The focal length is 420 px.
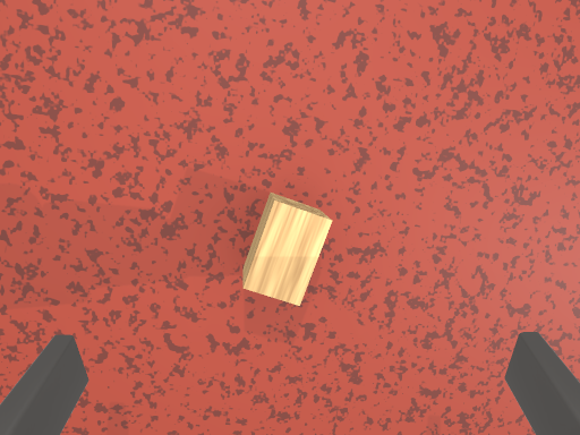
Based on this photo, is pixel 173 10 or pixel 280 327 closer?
pixel 173 10

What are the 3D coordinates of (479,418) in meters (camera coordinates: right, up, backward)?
(0.073, -0.077, -0.159)

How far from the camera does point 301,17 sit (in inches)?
5.05

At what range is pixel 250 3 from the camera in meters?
0.13

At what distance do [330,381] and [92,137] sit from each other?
0.376ft

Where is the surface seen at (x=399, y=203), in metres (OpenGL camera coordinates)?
(0.037, 0.005, -0.142)

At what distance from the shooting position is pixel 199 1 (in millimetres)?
125

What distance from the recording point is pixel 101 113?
0.13m

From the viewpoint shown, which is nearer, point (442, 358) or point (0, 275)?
point (0, 275)

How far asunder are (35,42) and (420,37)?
11.7 cm

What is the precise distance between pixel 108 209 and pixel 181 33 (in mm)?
59

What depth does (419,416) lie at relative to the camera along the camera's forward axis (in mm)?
156

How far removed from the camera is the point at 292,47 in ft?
0.42

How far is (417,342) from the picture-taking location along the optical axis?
0.496 ft

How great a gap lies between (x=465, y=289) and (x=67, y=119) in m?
0.14

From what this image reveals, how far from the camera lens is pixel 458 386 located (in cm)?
15.6
